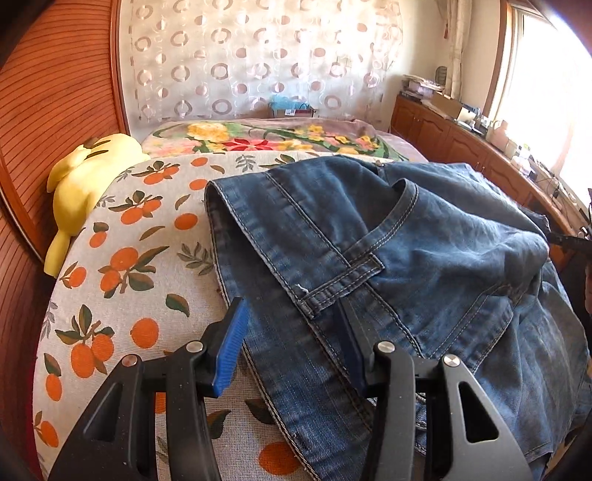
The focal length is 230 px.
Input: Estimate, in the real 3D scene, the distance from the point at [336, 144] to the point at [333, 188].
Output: 36.0 in
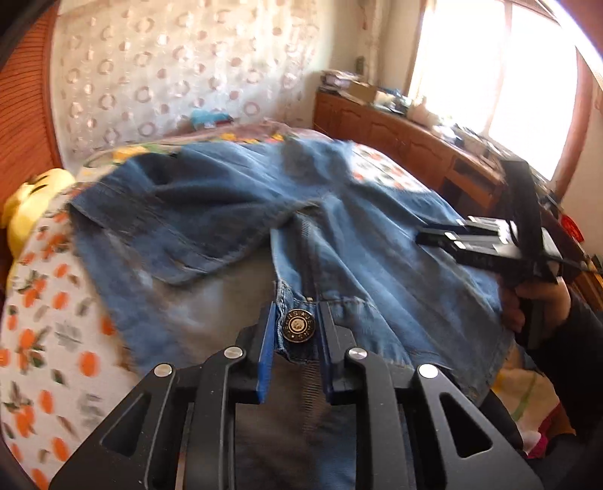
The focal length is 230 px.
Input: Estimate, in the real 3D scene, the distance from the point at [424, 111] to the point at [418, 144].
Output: 15.4 in
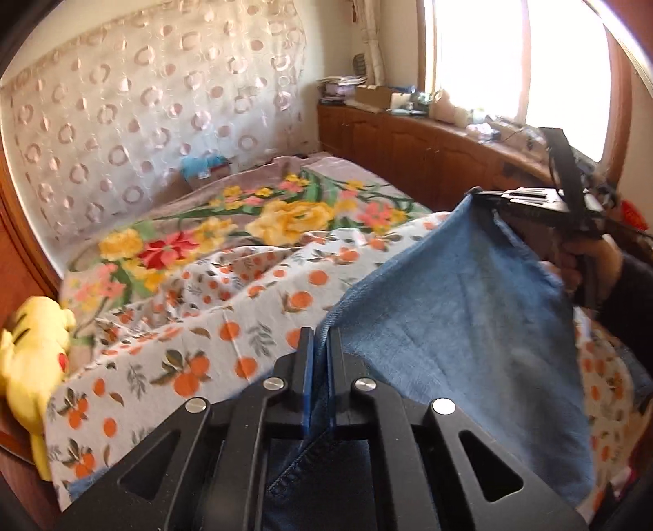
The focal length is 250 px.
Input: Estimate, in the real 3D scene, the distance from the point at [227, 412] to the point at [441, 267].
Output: 9.2 in
